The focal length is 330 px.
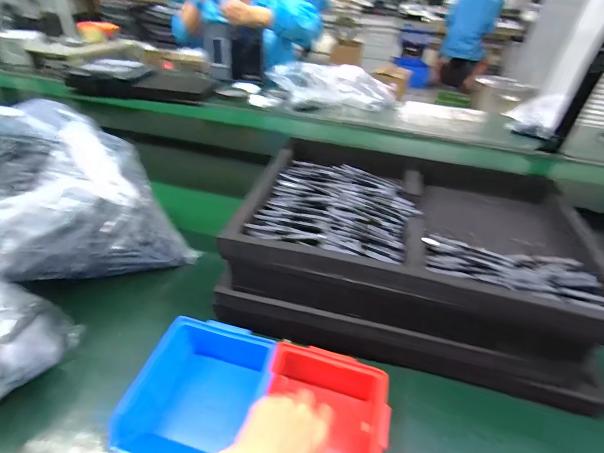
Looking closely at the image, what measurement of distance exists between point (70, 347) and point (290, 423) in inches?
12.47

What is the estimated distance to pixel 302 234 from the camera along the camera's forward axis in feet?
1.293

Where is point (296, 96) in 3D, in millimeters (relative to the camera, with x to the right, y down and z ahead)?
(-18, -448, 1149)

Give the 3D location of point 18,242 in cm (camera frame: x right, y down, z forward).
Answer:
(-32.5, 1.8, 38.1)

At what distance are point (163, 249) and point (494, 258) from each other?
46.3cm

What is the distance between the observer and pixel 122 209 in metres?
0.469

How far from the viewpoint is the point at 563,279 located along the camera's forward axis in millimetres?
358

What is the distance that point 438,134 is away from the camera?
1093 millimetres

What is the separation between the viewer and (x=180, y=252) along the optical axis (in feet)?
1.747

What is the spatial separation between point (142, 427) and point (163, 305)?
0.263 meters

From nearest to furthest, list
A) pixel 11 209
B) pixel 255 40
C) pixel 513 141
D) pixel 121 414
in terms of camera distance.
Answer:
pixel 121 414 < pixel 11 209 < pixel 513 141 < pixel 255 40

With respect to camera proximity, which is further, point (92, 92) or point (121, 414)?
point (92, 92)

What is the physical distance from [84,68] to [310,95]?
0.778 meters

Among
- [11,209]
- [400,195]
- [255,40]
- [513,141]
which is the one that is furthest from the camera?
[255,40]

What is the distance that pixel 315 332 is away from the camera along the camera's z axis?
51.4 centimetres

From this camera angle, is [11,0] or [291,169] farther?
[11,0]

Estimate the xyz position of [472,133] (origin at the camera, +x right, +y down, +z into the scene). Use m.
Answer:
(0.564, -0.308, 1.100)

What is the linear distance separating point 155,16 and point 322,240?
2644 millimetres

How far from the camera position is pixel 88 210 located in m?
0.431

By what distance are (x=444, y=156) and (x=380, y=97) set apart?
32.9cm

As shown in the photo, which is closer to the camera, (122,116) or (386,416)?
(386,416)

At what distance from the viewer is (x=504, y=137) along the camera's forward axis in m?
1.149

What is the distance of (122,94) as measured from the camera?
4.034ft
